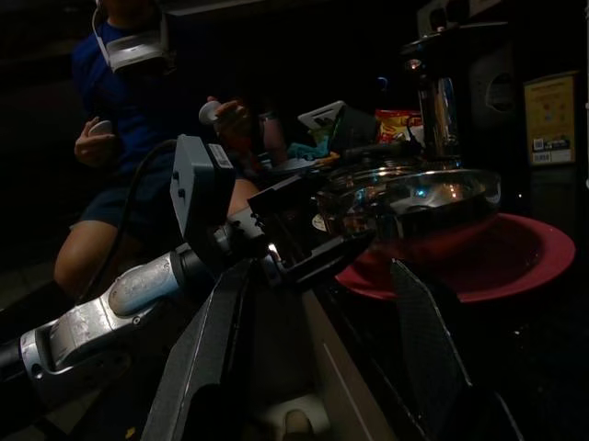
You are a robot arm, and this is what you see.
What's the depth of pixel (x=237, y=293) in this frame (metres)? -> approx. 0.088 m
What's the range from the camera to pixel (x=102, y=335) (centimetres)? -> approx. 23.9 cm
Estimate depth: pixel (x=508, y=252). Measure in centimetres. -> approx. 32.1 cm
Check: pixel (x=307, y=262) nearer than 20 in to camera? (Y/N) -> Y
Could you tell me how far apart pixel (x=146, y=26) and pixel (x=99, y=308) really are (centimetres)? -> approx. 102.0 cm
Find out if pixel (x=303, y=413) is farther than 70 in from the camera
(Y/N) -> N
